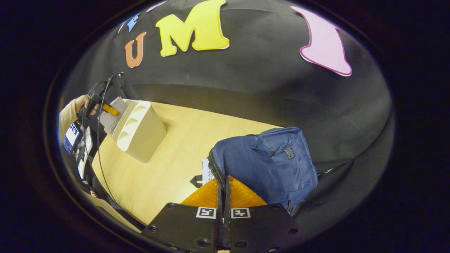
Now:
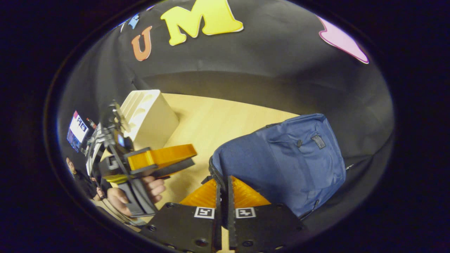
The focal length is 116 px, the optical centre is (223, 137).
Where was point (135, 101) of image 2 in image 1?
[127, 111]
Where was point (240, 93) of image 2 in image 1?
[223, 106]
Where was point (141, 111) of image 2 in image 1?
[133, 121]
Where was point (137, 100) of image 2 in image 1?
[128, 109]
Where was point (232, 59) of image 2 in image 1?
[216, 76]
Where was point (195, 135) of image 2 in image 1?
[182, 145]
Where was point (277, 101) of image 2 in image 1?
[255, 114]
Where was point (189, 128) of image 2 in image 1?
[176, 138]
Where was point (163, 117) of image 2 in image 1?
[152, 127]
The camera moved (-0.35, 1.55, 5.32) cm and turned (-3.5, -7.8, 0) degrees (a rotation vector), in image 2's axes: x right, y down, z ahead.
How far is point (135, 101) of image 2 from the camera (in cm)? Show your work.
Match in image 1: (127, 111)
Lens distortion: too large to triangulate
Estimated depth ≈ 39.1 cm
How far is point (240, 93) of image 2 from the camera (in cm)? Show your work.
Match in image 1: (223, 106)
Lens distortion: too large to triangulate
Estimated depth ≈ 44.8 cm
